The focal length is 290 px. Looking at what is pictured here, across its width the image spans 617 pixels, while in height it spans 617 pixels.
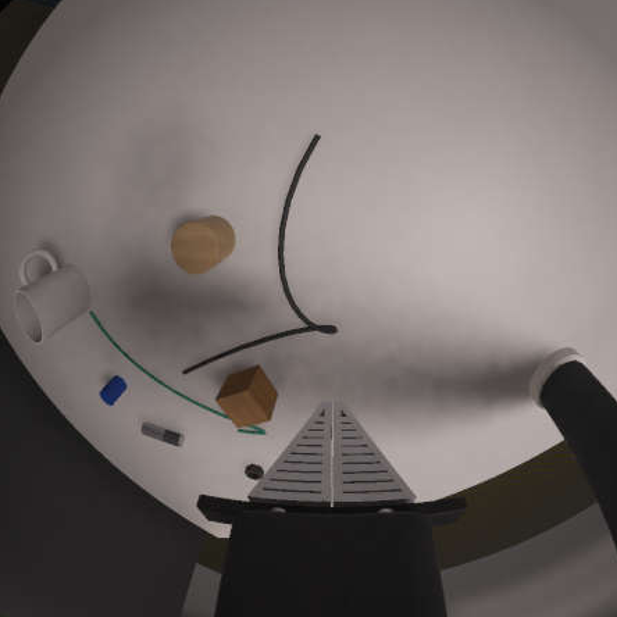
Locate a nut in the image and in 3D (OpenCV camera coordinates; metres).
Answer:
(254, 471), at (-0.086, 0.245, 0.378)

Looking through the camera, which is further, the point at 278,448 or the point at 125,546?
the point at 125,546

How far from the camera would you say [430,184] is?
8.34 inches

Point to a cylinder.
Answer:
[202,243]

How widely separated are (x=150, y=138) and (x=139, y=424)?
418mm

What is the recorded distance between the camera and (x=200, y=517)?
53.3 cm

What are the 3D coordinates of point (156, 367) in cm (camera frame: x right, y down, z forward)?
(-20.0, 7.3, 33.2)

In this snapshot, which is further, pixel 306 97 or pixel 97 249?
pixel 97 249

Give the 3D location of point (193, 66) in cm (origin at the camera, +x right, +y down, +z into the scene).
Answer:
(-11.2, -22.9, 18.6)

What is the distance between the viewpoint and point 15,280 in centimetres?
31.4

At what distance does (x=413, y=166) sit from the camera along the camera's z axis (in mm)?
208

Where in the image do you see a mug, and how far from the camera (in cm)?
(50, 298), 23.5 cm

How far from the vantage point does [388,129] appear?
0.20m

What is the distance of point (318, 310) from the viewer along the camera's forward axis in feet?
0.89

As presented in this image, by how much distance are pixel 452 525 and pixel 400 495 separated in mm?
2774

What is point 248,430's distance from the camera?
1.169ft

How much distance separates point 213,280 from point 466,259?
0.24 metres

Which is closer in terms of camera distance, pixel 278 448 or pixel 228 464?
pixel 278 448

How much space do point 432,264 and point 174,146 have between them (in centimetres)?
26.7

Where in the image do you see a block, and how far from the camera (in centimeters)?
[248,398], 27.1 centimeters

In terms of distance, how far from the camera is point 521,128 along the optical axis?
0.564 feet

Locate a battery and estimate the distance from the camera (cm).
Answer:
[163,434], 36.9 cm
